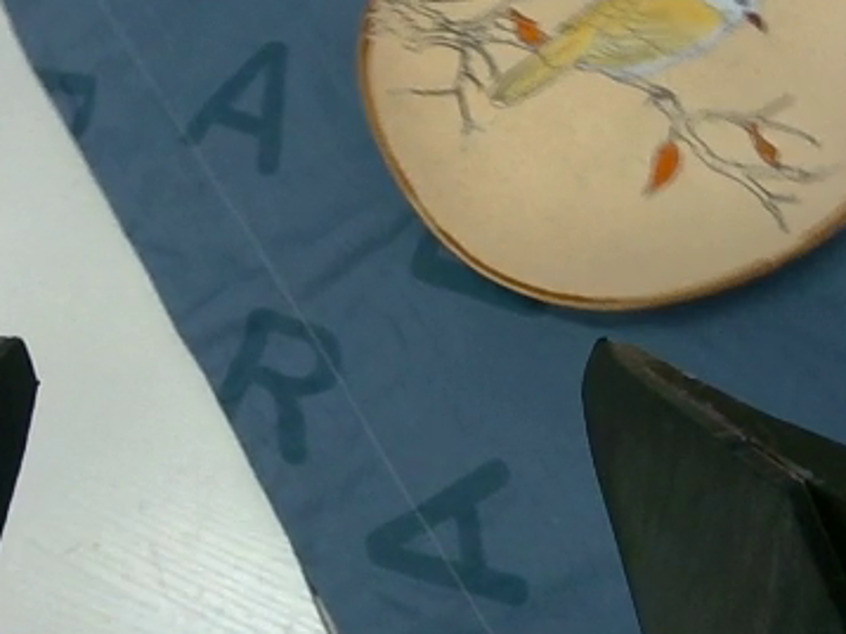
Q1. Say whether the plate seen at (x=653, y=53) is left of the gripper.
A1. no

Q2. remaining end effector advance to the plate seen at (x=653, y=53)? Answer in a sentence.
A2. Projected onto the approach axis, the distance from the fingertips to the plate seen at (x=653, y=53) comes to 20cm.

